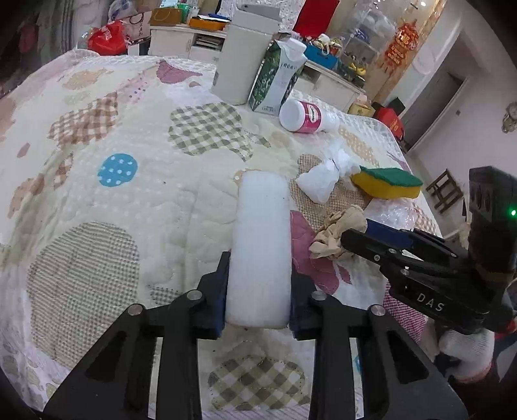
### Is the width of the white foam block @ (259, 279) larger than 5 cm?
no

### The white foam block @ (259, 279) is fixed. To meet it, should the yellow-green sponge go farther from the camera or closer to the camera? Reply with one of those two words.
closer

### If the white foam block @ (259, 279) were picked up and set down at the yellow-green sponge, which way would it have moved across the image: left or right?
right

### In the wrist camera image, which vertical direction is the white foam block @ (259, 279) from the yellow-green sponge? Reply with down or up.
down

